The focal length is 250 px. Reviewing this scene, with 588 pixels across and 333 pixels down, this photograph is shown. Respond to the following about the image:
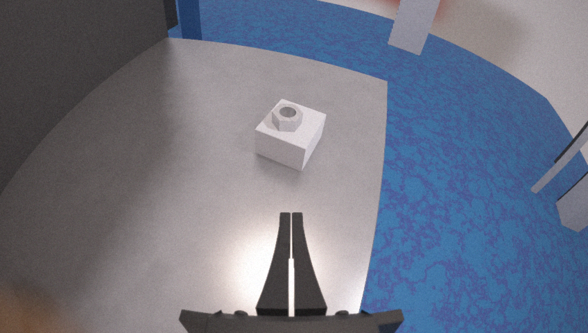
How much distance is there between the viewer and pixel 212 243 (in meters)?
0.284

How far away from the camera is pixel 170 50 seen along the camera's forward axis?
595 mm

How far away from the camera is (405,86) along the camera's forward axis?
2.065 metres

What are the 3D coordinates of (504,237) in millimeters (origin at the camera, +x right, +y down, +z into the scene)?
(1363, 460, 1137)

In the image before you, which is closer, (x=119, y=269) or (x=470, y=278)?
(x=119, y=269)

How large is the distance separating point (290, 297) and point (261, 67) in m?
0.492

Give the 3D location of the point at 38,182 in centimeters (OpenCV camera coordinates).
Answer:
(-49.1, 3.0, 28.9)

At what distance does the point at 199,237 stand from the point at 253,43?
8.021 ft

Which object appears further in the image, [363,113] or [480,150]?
[480,150]

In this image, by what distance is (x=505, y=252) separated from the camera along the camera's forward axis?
1069 mm

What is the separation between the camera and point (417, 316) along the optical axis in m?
0.869

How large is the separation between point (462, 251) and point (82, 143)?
5.278ft

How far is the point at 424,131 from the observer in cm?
166.8

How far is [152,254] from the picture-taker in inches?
10.31

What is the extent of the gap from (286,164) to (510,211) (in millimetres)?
1839

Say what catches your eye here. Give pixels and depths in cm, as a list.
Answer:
- nut (287, 122): 33.2 cm
- box (290, 142): 33.3 cm

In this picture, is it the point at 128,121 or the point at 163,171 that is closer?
the point at 163,171

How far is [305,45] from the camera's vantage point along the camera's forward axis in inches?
92.93
